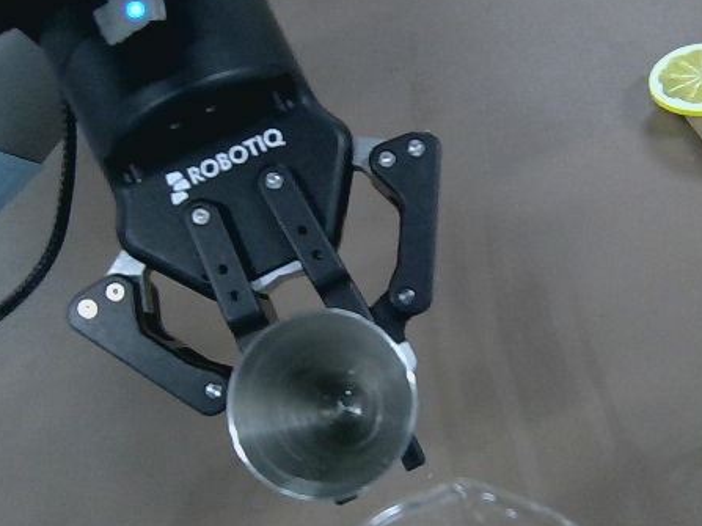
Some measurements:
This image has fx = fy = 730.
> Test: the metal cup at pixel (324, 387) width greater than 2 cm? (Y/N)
Y
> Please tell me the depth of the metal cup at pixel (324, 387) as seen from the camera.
8.2 in
